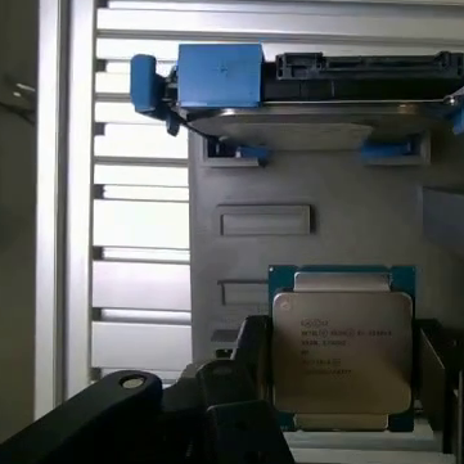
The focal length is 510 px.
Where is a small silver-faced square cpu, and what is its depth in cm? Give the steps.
Pixel: (341, 347)
Edges: (341, 292), (341, 413)
Size in the image = 413 - 292 = 121 px
True size ≈ 3.3 cm
Depth = focal length · true size / size in the image = 510 · 3.3 / 121 = 13.9 cm
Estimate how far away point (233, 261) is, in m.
0.313
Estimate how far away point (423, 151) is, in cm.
27.3
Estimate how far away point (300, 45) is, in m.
0.319
